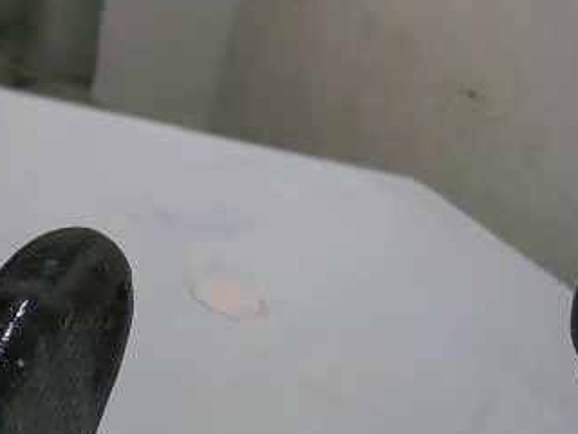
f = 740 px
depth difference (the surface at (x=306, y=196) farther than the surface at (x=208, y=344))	34.5 cm
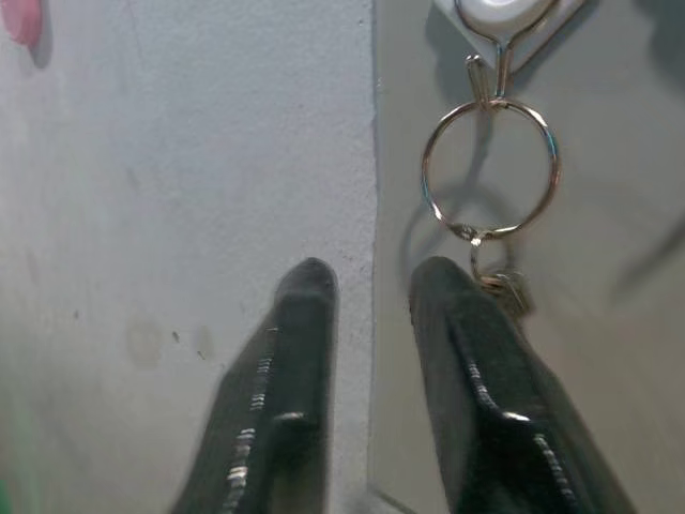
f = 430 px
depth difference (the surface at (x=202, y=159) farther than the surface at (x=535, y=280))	13.2 cm
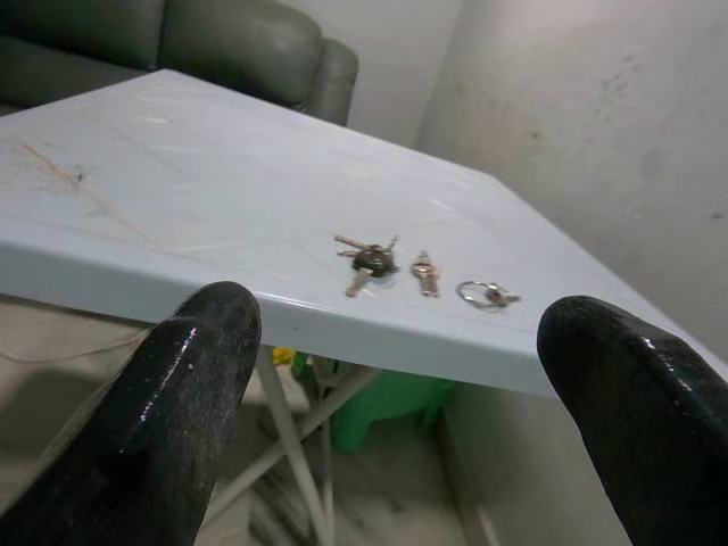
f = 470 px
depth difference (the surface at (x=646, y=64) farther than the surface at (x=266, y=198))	39.9 cm
